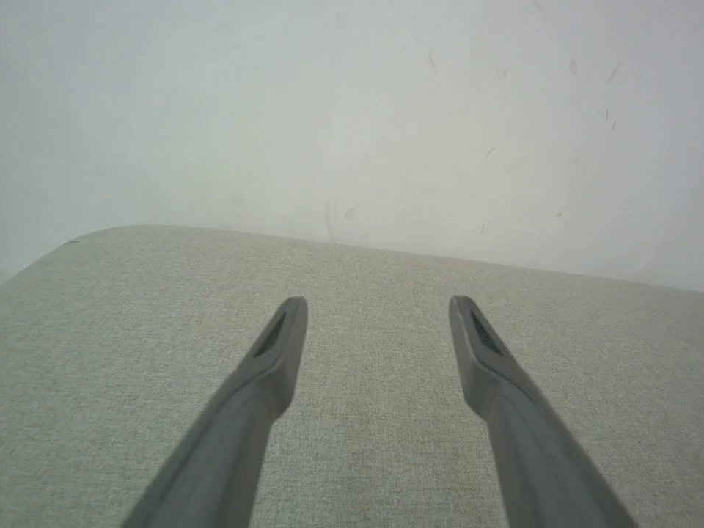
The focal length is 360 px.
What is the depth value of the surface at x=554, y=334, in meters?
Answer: 0.313
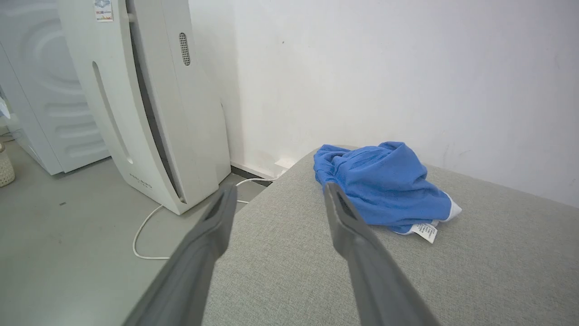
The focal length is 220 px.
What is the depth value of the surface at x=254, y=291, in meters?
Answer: 0.244
